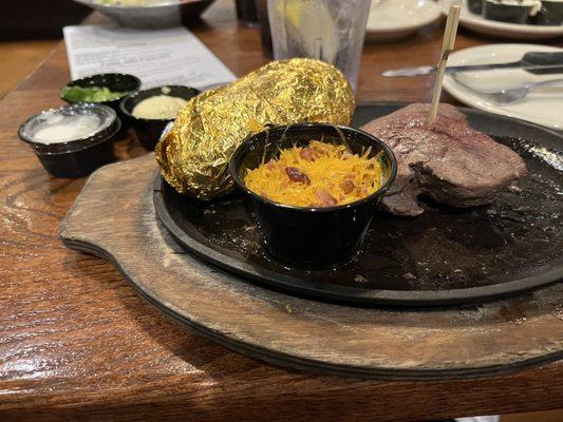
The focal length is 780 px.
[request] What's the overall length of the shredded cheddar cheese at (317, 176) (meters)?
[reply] 0.068 m.
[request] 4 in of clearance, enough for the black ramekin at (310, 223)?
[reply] Yes.
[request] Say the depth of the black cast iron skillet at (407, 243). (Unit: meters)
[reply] 0.390 m.
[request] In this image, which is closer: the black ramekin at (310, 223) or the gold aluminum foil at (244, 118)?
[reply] The black ramekin.
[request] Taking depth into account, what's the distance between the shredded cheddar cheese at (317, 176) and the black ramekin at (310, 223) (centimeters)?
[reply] 3.4 cm.
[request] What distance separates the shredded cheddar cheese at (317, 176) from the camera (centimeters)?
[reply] 37.9 cm.
